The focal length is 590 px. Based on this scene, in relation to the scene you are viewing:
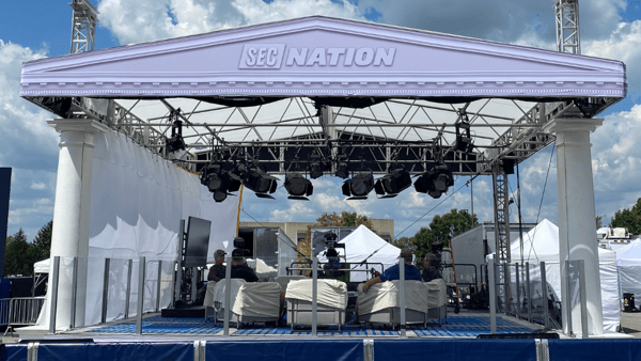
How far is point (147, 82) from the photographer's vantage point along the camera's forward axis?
9.73 m

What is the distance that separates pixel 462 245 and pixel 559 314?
11.5 m

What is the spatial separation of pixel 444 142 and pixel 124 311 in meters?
10.8

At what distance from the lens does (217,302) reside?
1062 cm

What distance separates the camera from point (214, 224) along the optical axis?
61.6 feet

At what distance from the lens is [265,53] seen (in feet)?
32.1

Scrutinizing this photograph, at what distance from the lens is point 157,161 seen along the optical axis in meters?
15.3

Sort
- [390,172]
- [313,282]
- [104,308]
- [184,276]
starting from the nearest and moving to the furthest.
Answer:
1. [313,282]
2. [104,308]
3. [184,276]
4. [390,172]

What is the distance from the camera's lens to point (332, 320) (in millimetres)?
9828

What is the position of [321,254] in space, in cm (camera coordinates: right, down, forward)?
(2, 252, 1997)

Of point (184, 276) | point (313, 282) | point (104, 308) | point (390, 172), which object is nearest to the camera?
point (313, 282)

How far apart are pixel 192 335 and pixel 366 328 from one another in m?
3.08

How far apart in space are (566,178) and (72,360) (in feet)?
29.2

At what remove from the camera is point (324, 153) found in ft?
62.6

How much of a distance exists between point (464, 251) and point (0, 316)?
15.3 metres

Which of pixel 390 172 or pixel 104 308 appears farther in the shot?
pixel 390 172

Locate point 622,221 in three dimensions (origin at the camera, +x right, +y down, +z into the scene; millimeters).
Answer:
(23444, 3195, 45750)

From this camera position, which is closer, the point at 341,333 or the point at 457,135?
the point at 341,333

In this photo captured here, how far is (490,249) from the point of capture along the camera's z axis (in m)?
18.9

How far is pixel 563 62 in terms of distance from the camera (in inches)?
374

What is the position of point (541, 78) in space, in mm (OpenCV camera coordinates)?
(3564, -1648, 9516)

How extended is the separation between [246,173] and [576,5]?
904 centimetres

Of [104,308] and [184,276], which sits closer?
[104,308]
